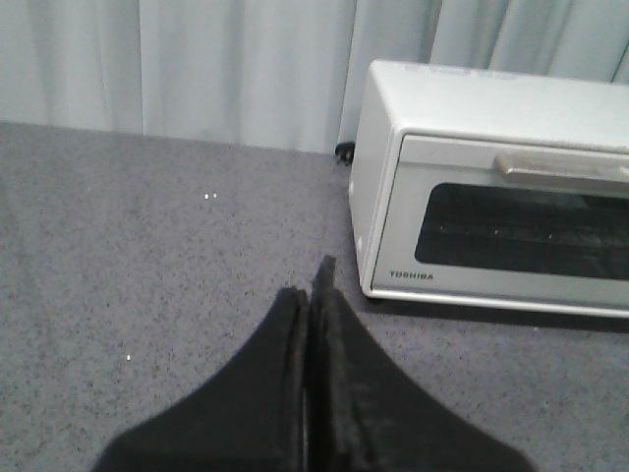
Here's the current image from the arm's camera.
Q1. The spot at (200, 62) closer than 60 centimetres to the lens?
A1. nope

Q2. Can you estimate how far the spot at (55, 312) is from the spot at (77, 265)? Report lengths in centimeters. Digits only.
A2. 6.7

Q3. How far does the spot at (344, 75) lie from the point of view of this shot? Report lengths in centimeters. Digits only.
A3. 72.7

